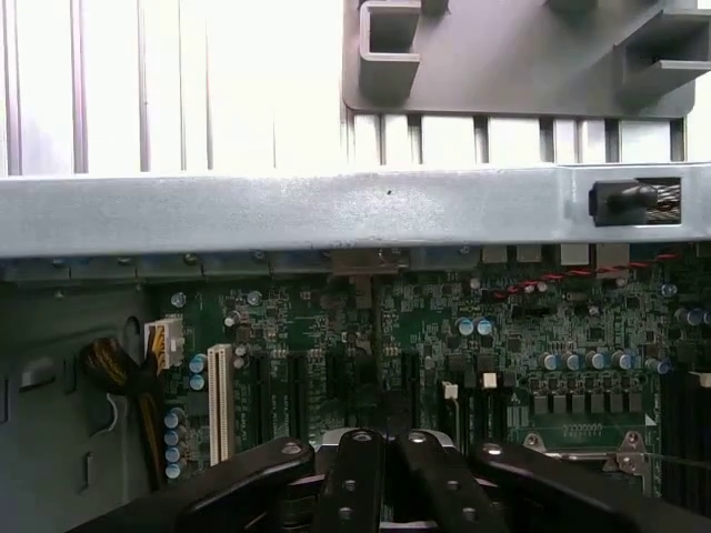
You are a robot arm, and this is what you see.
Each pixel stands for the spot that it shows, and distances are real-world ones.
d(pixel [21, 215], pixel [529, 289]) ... 0.213 m
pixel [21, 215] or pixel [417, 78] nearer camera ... Pixel [21, 215]
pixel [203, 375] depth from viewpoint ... 0.235 m
